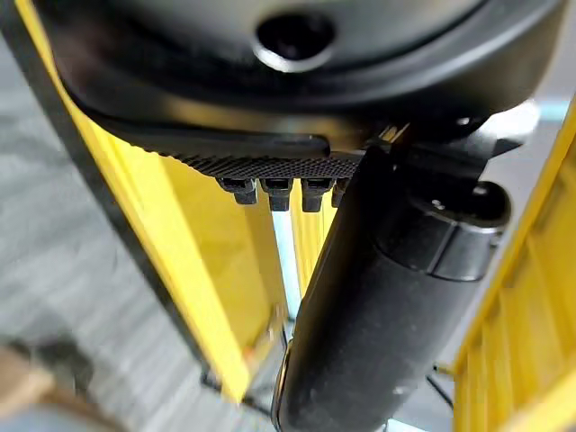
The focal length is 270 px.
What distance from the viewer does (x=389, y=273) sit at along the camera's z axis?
63 mm

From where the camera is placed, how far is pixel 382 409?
0.08 metres

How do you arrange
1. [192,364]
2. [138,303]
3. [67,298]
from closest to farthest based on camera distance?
[67,298], [138,303], [192,364]

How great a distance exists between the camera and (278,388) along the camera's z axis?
0.11m

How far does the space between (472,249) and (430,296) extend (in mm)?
14

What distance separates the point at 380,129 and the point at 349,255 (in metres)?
0.03

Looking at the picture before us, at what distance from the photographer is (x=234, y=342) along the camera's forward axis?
1.00m

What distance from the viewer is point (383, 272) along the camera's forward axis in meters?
0.06

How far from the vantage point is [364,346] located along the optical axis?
0.07 m

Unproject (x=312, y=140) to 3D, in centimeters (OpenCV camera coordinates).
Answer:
(0.3, -2.0, 6.3)

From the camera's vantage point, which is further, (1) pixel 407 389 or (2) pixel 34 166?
(2) pixel 34 166

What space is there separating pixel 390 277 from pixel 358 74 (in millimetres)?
43

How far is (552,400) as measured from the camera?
1.428 feet

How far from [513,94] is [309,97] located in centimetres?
3.9

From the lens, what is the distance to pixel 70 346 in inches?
26.16

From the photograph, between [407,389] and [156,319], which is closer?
[407,389]

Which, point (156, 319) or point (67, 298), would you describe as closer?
point (67, 298)

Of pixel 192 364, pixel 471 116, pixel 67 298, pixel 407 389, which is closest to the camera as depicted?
pixel 471 116

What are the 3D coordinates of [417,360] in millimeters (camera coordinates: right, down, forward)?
(31, 36, 73)

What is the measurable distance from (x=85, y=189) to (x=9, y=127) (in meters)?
0.18

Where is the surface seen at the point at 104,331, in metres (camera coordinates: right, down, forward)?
(-0.531, 0.284, 0.739)

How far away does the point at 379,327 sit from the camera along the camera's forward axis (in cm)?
7.0
